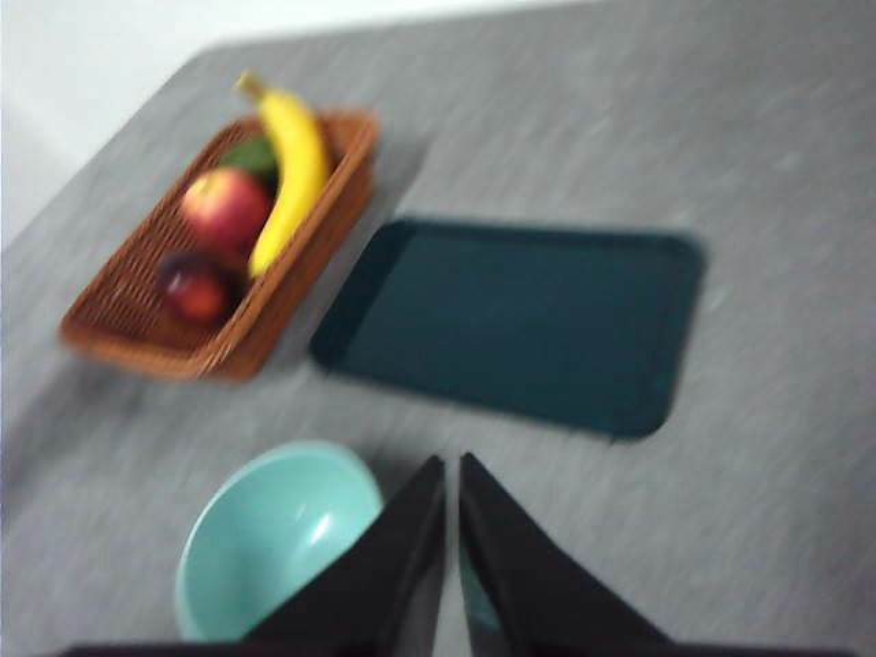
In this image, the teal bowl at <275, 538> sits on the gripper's left.
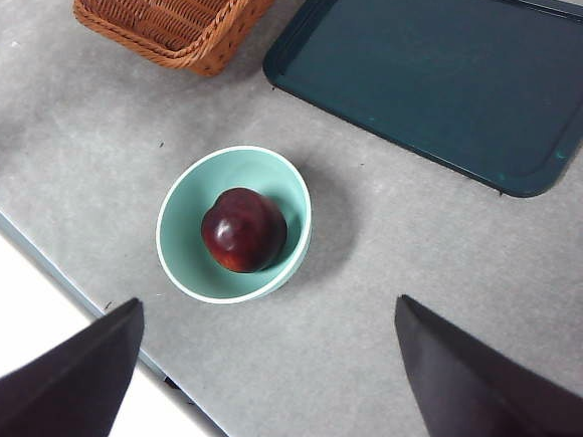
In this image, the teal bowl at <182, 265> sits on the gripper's left.
